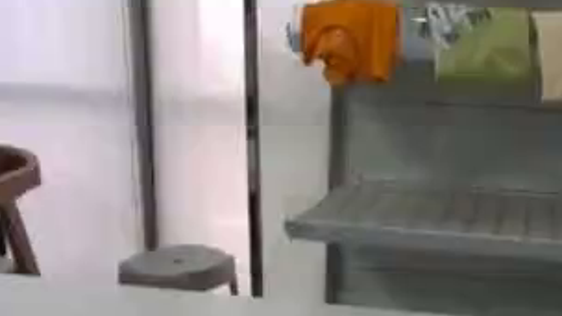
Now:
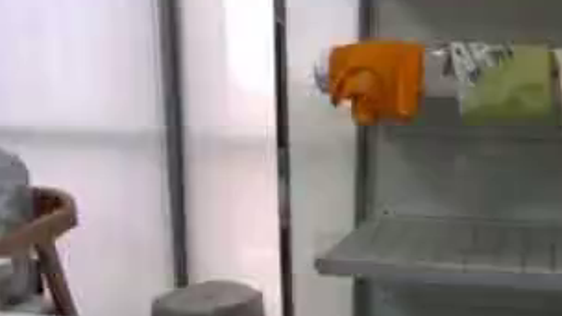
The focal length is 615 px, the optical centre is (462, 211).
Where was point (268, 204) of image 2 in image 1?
[239, 166]
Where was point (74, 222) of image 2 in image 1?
[37, 181]
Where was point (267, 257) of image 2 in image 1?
[236, 221]
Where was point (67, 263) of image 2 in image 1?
[29, 222]
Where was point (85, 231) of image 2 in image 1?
[49, 191]
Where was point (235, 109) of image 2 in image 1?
[206, 68]
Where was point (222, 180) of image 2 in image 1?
[193, 141]
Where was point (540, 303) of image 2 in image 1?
[514, 272]
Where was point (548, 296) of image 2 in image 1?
[521, 265]
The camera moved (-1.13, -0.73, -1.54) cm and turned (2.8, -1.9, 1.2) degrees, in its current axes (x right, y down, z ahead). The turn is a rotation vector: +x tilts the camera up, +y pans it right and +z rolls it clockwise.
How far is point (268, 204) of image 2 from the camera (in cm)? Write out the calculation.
Match in image 1: (239, 166)
Lens distortion: small
Without the rotation = (239, 166) rotated by (-2.8, 1.9, -1.2) degrees = (262, 201)
Parallax in x = 262 - 268 = -6 px, too small to triangulate
Depth ~ 190.7 cm
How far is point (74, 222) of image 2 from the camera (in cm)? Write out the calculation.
Match in image 1: (37, 181)
Lens distortion: small
Without the rotation = (37, 181) rotated by (-2.8, 1.9, -1.2) degrees = (67, 220)
Parallax in x = 67 - 74 = -7 px, too small to triangulate
Depth ~ 165.4 cm
